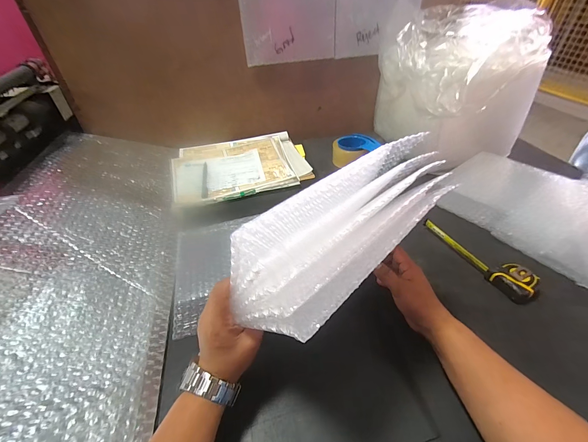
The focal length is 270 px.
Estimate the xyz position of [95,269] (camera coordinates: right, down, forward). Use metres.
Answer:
(-0.329, 0.080, 0.455)

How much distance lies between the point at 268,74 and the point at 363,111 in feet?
1.148

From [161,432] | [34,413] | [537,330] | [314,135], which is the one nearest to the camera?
[161,432]

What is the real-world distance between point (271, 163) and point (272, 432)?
0.597m

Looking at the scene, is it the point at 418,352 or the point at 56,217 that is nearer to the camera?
the point at 418,352

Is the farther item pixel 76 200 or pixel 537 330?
pixel 76 200

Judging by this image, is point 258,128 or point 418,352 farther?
point 258,128

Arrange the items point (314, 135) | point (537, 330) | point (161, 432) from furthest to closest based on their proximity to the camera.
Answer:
1. point (314, 135)
2. point (537, 330)
3. point (161, 432)

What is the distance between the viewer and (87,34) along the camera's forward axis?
63.9cm

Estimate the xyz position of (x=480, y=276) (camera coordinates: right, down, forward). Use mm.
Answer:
(314, 93, 461)

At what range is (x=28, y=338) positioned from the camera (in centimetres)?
35.2

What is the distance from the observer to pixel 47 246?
0.459 meters

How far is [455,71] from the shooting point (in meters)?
0.557

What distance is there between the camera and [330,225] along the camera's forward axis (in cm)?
22.3

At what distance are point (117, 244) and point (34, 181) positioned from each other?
0.764ft

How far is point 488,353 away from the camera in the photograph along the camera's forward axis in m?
0.310

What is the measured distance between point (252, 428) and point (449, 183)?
2.023 feet

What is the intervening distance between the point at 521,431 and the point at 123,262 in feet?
1.892

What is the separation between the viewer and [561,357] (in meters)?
0.374

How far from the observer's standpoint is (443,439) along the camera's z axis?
0.310m

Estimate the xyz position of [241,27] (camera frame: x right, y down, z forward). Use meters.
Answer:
(-0.134, -0.493, 0.699)

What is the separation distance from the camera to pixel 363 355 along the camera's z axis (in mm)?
385

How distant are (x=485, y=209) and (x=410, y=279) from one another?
311mm
